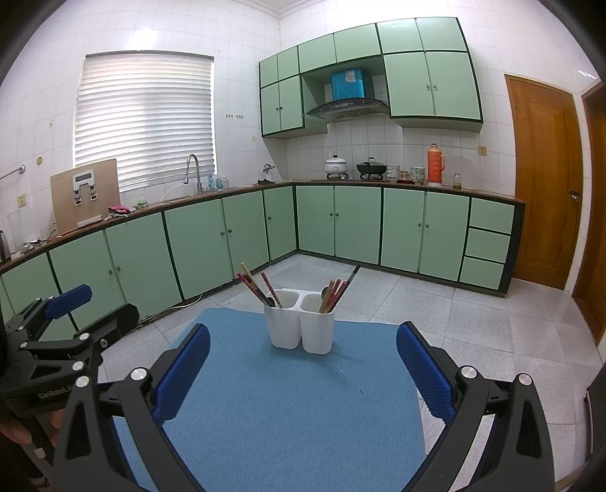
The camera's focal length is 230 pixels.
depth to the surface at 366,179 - 2.04 metres
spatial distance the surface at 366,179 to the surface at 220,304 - 1.67 metres
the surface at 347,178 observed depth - 2.41 metres
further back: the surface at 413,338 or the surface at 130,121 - the surface at 130,121
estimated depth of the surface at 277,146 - 2.70 metres
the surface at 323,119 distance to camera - 2.29 metres
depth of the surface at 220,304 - 1.62 metres
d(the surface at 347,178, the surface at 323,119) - 0.75 metres
